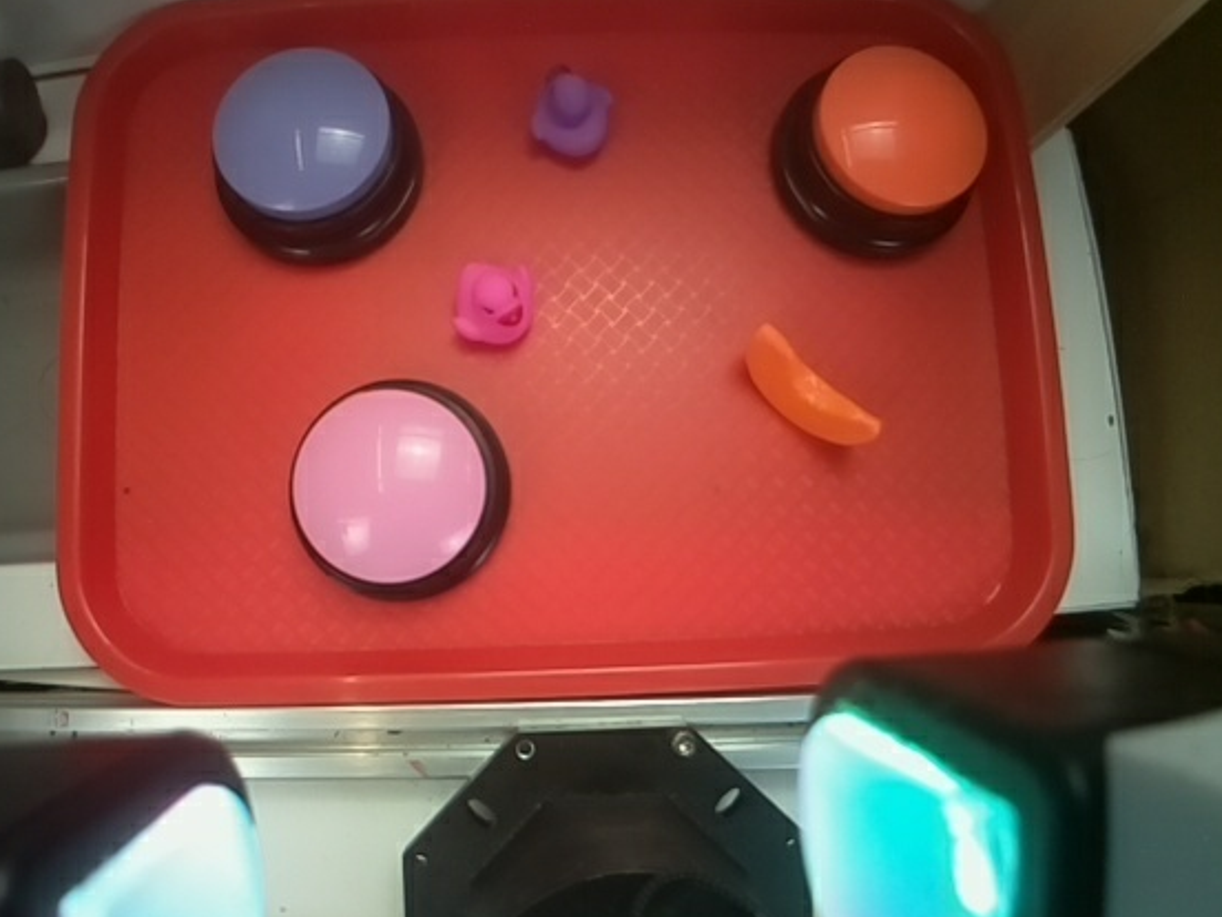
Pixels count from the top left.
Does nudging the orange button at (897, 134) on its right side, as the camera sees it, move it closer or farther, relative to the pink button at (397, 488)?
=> closer
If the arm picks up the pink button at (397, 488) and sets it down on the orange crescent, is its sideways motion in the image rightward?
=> yes
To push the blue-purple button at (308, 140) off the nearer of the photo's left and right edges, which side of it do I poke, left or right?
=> right
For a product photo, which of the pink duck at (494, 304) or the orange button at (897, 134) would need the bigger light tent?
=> the orange button
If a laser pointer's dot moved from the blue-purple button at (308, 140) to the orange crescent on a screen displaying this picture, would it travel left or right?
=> right
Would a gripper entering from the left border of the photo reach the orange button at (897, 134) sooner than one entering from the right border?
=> no
